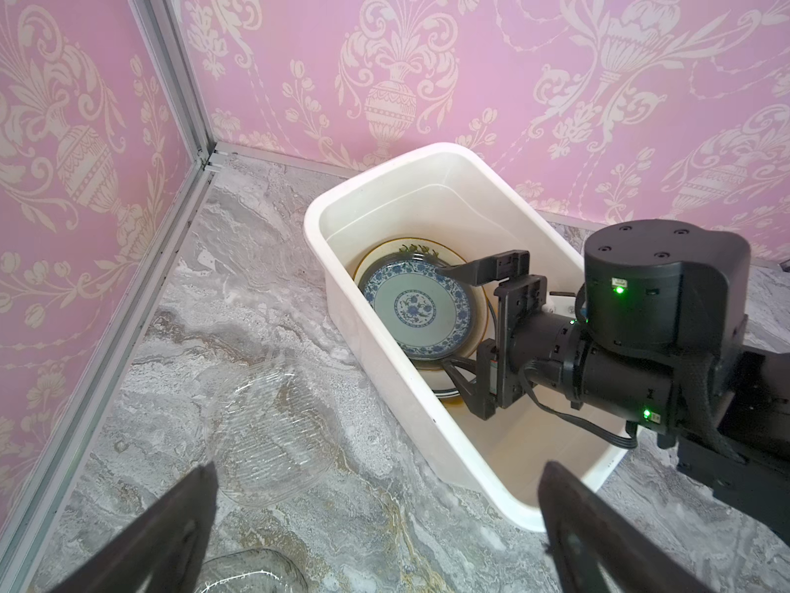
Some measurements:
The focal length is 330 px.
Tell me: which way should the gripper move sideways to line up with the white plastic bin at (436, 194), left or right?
right
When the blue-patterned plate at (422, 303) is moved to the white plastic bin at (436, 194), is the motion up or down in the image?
up
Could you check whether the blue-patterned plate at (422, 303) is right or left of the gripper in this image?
right
